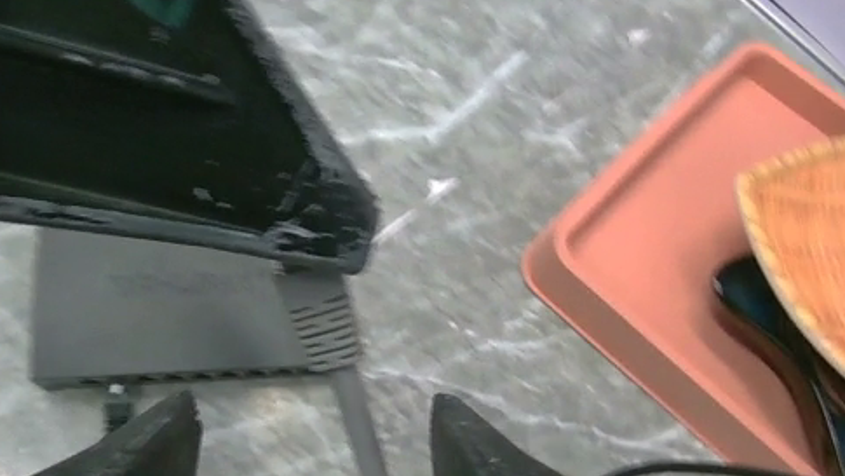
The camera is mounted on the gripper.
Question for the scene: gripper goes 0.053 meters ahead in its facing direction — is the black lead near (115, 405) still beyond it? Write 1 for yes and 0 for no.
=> 1
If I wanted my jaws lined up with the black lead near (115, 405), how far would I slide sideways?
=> 0.111 meters left
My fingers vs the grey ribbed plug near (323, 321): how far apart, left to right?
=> 0.003 meters right
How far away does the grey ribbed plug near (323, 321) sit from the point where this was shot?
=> 0.128 meters
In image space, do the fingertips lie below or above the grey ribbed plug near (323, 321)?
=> below
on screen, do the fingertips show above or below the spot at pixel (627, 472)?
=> above
